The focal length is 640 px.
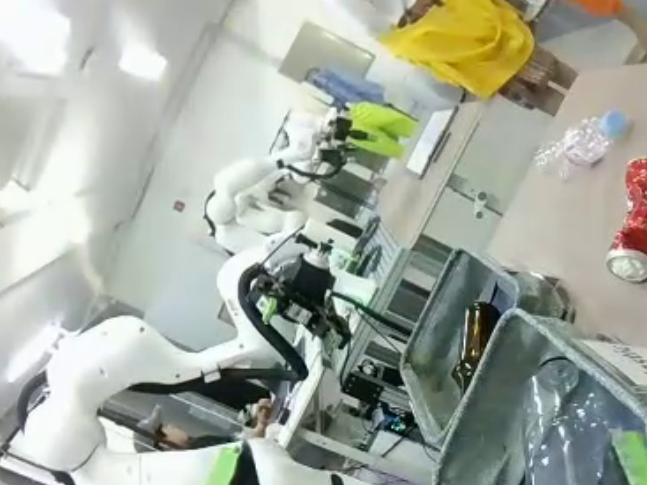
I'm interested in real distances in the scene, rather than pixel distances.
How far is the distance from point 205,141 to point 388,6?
3468 mm

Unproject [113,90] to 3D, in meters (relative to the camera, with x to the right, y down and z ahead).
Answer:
(-1.498, -1.072, 4.293)

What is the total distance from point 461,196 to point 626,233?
211.2 centimetres

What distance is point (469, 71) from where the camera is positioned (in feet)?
7.990

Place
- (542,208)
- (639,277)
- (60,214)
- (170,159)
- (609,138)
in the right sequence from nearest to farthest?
(639,277), (609,138), (542,208), (60,214), (170,159)

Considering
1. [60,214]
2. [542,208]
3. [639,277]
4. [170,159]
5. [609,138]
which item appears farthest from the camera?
[170,159]

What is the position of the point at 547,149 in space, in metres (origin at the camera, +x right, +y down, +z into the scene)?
(0.364, -0.158, 0.998)

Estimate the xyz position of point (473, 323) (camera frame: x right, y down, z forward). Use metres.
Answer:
(0.203, 0.110, 0.848)

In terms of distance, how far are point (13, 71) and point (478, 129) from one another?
2.315m

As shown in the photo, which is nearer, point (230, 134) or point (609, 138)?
point (609, 138)

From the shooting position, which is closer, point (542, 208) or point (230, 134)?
point (542, 208)

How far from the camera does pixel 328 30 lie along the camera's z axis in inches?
231.16

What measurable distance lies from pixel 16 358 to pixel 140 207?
71.81 inches

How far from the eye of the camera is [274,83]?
18.930ft

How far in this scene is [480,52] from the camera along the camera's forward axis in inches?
93.70

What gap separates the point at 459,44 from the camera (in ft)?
7.800

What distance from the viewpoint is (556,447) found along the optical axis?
597mm

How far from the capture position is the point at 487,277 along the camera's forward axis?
95.7cm

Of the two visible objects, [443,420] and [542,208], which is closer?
[443,420]

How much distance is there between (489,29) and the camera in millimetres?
2369

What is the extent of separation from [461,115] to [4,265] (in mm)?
2876

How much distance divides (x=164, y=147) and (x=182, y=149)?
16.3 cm

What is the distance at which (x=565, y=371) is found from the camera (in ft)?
2.029
